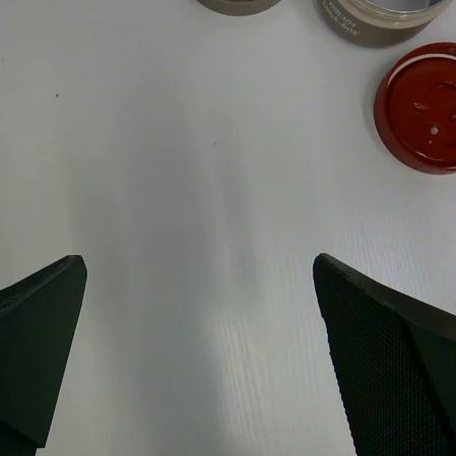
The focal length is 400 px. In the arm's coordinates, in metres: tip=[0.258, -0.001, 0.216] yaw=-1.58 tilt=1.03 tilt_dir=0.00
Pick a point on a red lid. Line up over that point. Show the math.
Red lid: pixel (444, 101)
Where the gripper would land: (201, 270)
Offset right in the image ≈ 0.219 m
Offset up in the image ≈ 0.151 m
Image right, in the arm's axes = (cos(yaw), sin(yaw)) = (cos(-1.58), sin(-1.58)) = (-0.009, -1.000)
Image up, in the arm's axes = (-sin(yaw), cos(yaw)) = (1.000, -0.009)
Move = offset right × image right + offset up × image up = 0.219 × (-0.009, -1.000) + 0.151 × (1.000, -0.009) = (0.149, -0.220) m
New position = tip + move = (0.258, -0.001) + (0.149, -0.220) = (0.407, -0.221) m
Distance to move = √(0.149² + (-0.220)²) = 0.266 m
Lined up before moving (within 0.02 m)? 0.266 ≥ 0.02, so no
